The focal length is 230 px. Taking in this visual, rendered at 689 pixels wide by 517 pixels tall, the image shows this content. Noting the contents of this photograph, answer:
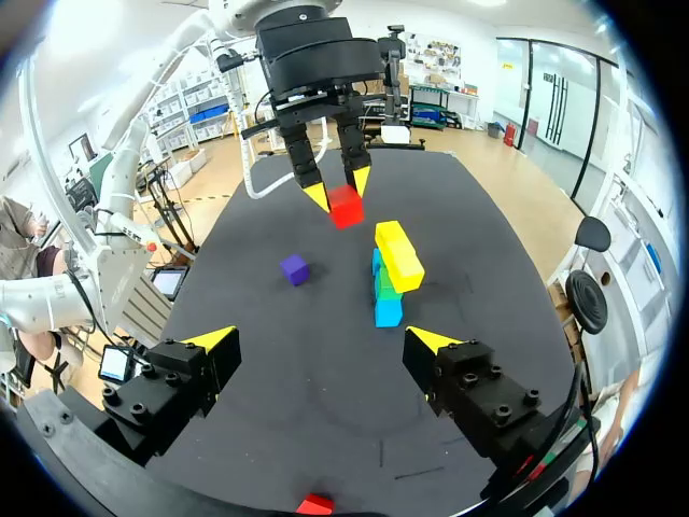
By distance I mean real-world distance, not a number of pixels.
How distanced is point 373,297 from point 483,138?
4366mm

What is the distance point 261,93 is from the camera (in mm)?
3276

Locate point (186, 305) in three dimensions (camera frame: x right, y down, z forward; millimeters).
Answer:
(-244, 93, 326)

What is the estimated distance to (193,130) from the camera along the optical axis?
3.417 metres

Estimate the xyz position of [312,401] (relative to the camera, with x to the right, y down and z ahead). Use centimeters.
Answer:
(-2.0, 17.5, 22.3)

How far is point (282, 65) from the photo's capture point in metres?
0.102

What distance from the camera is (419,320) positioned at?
0.936 ft

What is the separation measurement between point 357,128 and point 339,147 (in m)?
2.761

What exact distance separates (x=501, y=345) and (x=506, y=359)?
24 millimetres

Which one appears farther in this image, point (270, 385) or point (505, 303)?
point (505, 303)

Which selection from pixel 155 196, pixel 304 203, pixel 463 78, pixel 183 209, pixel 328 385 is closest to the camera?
pixel 328 385

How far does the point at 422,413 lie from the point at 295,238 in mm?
349

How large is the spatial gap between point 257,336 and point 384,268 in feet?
0.633

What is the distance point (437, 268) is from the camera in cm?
34.2

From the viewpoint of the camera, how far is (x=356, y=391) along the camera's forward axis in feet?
0.748

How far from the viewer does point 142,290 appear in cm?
48.5

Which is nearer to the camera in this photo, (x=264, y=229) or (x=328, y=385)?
(x=328, y=385)

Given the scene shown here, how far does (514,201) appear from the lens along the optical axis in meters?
1.695

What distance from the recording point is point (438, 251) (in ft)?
1.209

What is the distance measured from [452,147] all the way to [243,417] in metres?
3.470

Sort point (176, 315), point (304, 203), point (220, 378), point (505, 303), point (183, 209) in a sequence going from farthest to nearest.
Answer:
point (183, 209), point (304, 203), point (176, 315), point (505, 303), point (220, 378)

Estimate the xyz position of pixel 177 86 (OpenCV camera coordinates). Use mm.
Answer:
(-2953, -3175, 2768)

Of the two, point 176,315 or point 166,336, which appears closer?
point 166,336
